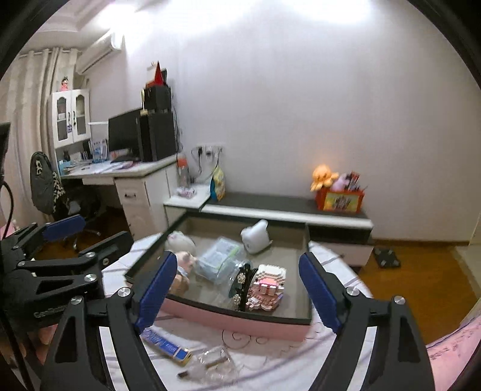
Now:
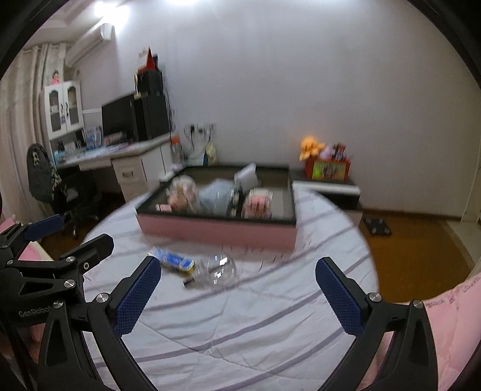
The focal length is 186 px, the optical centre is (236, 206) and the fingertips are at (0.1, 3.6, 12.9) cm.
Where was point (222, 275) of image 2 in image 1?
[220, 369]
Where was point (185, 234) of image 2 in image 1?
[182, 314]
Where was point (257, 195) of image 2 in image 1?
[267, 274]
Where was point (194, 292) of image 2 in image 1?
[189, 384]
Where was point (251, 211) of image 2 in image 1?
[259, 294]
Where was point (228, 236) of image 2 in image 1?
[229, 324]
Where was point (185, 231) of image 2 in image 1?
[181, 312]
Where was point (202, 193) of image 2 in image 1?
[203, 256]
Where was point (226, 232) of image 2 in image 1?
[227, 322]
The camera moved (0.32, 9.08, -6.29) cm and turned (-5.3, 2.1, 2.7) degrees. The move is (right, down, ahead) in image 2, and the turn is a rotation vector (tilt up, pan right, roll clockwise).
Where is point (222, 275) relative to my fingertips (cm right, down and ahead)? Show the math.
Same point in image 1: (220, 369)
Lens distortion: too large to triangulate
Depth by eye ≈ 24.0 cm
Right of the camera ≈ -1.9 cm
Down from the camera ≈ 9.4 cm
From the fingertips = (right, down, depth) - fingertips = (-1.9, 9.4, 24.0) - (0.1, 3.6, 12.9) = (-2.0, 5.8, 11.1) cm
Between the fingers? no
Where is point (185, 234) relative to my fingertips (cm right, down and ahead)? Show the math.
Same point in image 1: (182, 314)
Lens distortion: too large to triangulate
Depth by eye ≈ 29.9 cm
Right of the camera ≈ -8.4 cm
Down from the camera ≈ 4.7 cm
From the fingertips = (right, down, depth) - fingertips = (-8.4, 4.7, 29.9) - (0.1, 3.6, 12.9) = (-8.5, 1.1, 17.0) cm
Between the fingers? no
